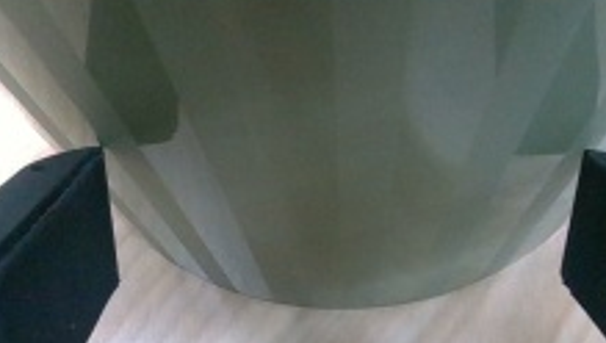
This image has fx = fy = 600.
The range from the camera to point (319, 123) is 3.4 in.
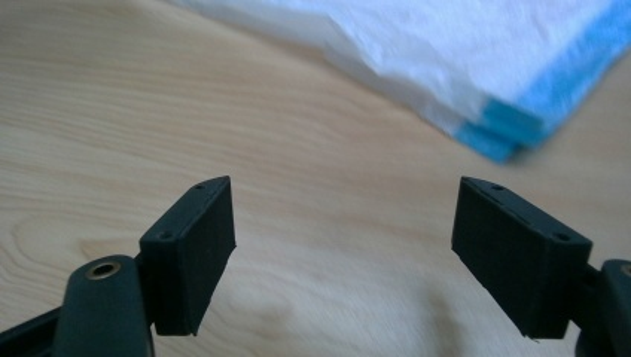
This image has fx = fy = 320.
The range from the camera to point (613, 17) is 8.7 in.
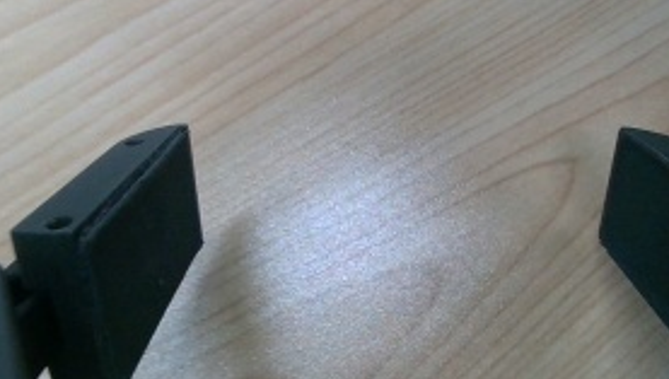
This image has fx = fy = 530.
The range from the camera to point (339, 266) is 4.3 in.
